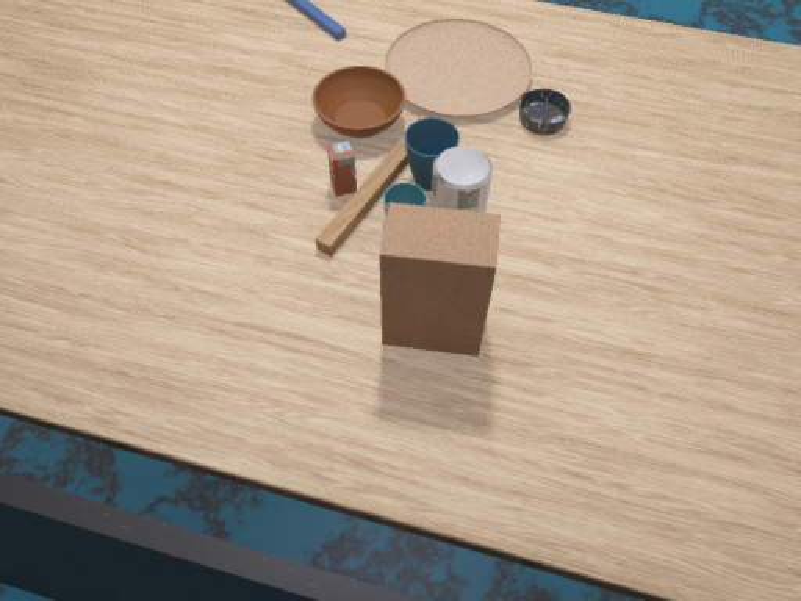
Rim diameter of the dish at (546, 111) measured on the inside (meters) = 0.074 m
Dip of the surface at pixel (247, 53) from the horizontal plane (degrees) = 0 degrees
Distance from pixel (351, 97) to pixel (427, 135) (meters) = 0.178 m
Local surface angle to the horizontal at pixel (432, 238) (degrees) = 0 degrees
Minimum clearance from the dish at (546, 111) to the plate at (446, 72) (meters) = 0.009 m
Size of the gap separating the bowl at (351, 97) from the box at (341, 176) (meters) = 0.049 m
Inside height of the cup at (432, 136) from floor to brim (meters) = 0.074 m
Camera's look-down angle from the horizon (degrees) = 57 degrees
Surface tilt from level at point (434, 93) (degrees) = 0 degrees
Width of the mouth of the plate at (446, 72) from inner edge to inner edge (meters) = 0.232 m
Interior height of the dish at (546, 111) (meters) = 0.023 m
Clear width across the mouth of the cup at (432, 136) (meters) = 0.071 m
